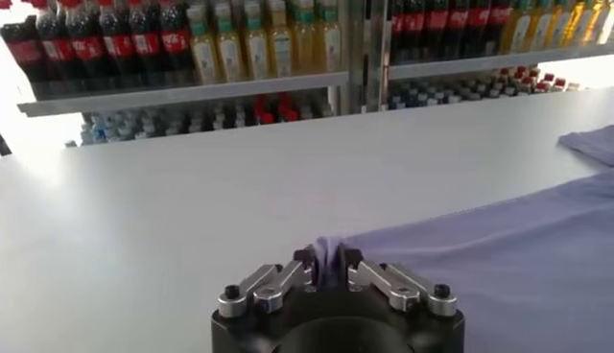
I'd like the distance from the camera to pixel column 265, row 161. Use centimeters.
38.5

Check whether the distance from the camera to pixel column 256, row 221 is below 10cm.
no

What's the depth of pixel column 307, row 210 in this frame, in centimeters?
31.0

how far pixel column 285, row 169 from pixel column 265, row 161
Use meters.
0.031

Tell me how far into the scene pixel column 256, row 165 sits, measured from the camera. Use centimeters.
37.9

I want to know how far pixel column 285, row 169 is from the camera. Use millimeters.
371

